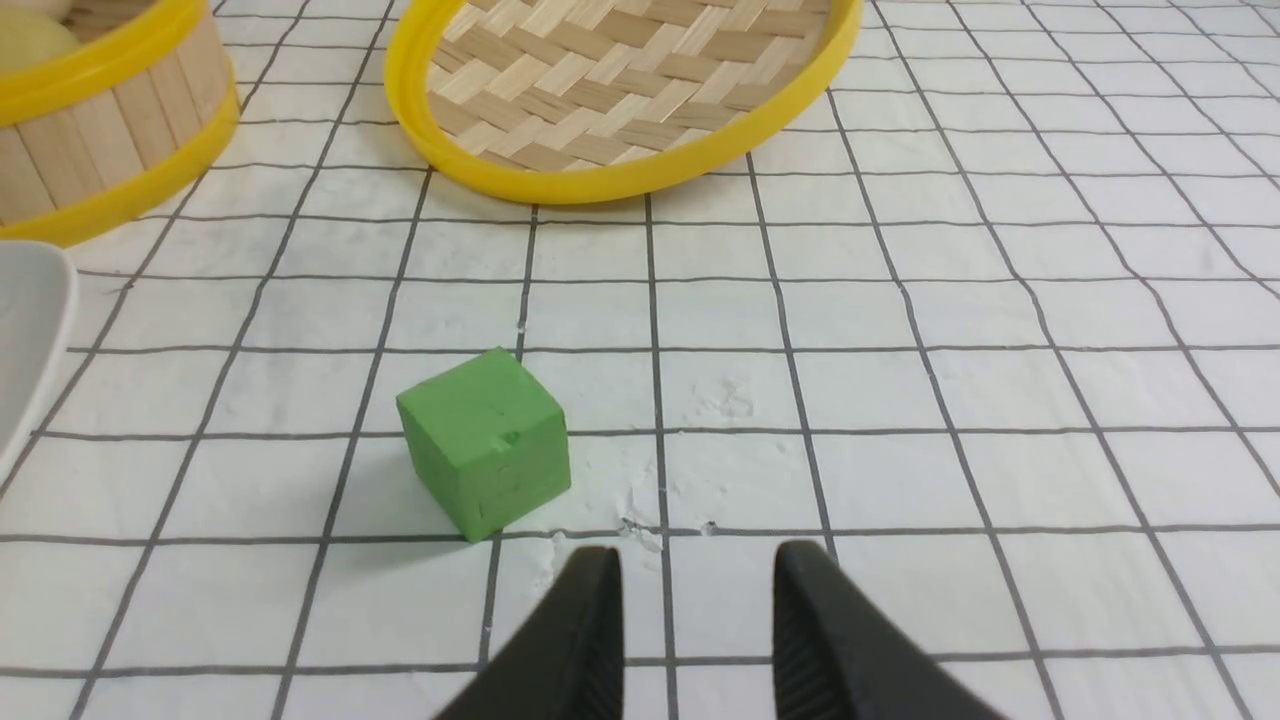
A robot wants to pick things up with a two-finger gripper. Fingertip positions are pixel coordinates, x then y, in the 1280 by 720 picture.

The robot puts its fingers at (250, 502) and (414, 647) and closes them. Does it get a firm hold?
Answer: No

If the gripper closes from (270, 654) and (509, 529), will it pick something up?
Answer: No

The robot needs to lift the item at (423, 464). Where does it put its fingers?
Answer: [[371, 425], [617, 518]]

